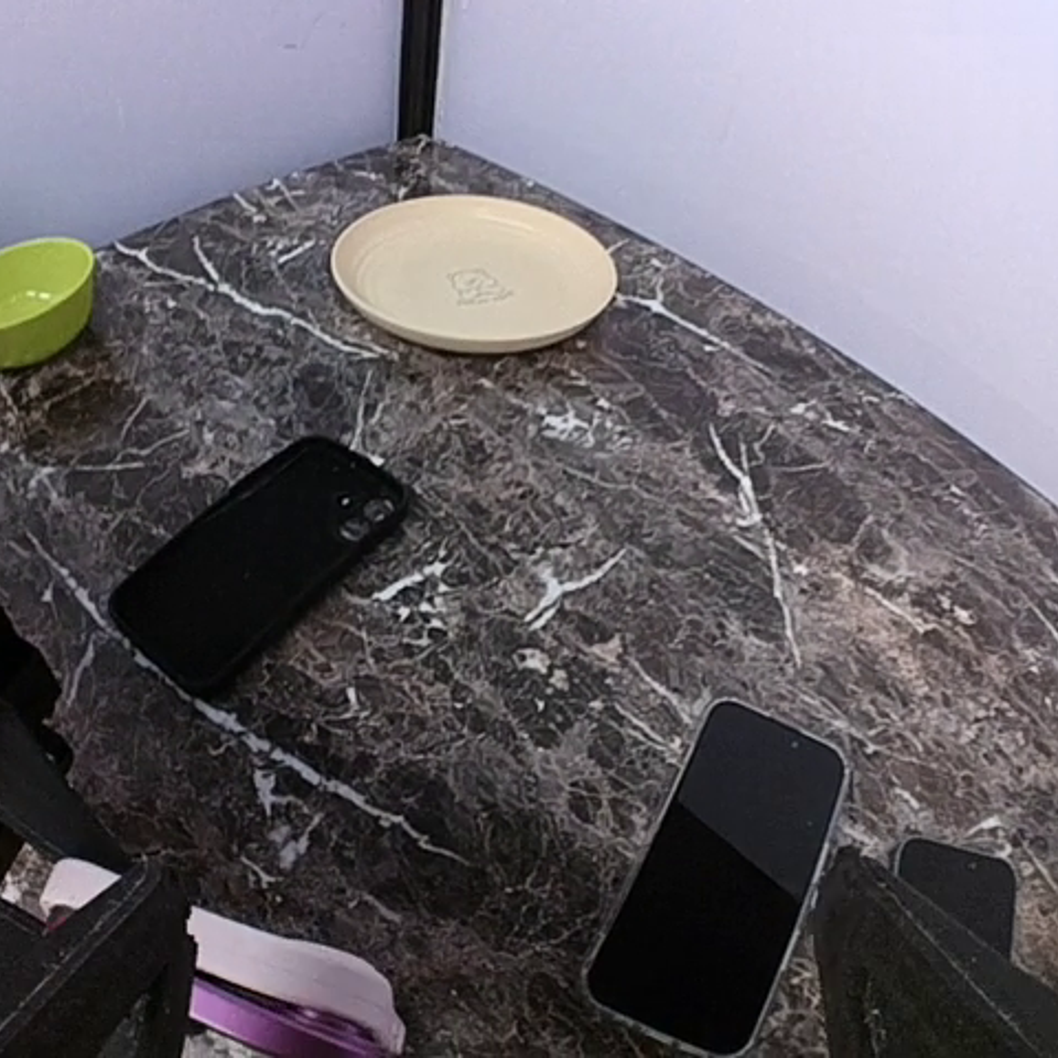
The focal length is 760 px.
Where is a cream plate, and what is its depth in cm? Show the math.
Pixel: (463, 274)
Opposite edges: (331, 262), (616, 286)
Size in the image = sqrt((616 - 331)^2 + (286 - 262)^2) = 286 px
True size: about 19.8 cm
Distance = focal length * true size / size in the image = 760 * 19.8 / 286 = 52.6 cm
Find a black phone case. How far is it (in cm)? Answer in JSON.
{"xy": [283, 463], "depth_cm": 39.3}
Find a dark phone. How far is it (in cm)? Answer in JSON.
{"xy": [968, 882], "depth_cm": 27.1}
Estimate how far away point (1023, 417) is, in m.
0.475
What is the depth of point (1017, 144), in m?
0.380
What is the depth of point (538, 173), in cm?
68.9
